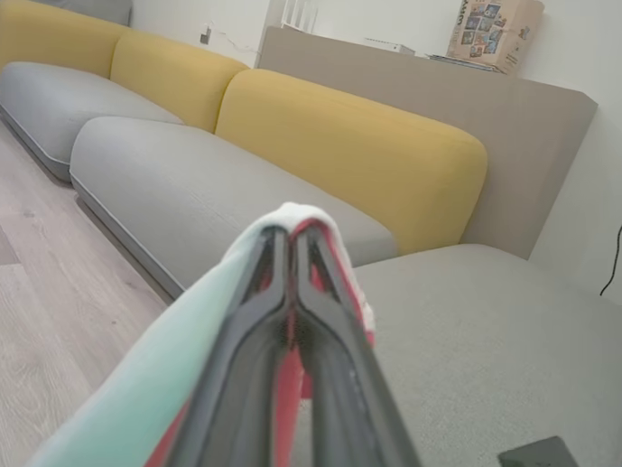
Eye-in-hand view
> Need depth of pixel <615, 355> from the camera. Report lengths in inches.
around 36.0in
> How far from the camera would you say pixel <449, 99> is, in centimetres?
around 153.6cm
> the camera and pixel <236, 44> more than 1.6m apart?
yes
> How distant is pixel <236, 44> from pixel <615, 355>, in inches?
around 83.1in
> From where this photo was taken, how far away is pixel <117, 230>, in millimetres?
around 1364mm
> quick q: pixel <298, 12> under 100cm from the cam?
no
